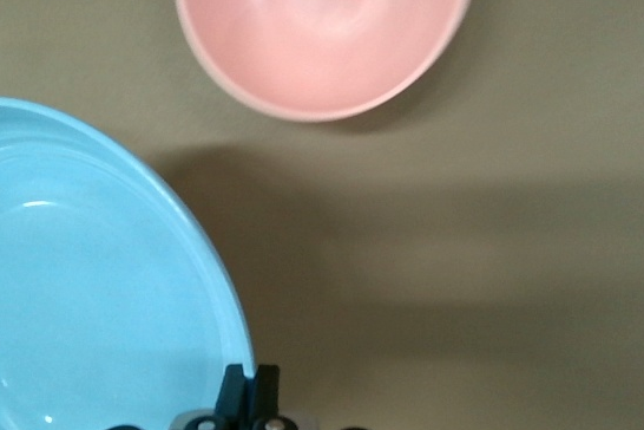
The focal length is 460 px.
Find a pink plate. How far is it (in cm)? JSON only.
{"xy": [314, 31], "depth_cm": 24.9}
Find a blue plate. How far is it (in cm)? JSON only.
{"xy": [73, 313], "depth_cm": 17.3}
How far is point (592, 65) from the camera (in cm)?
23.6
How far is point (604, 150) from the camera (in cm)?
24.2
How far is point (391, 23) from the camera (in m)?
0.235
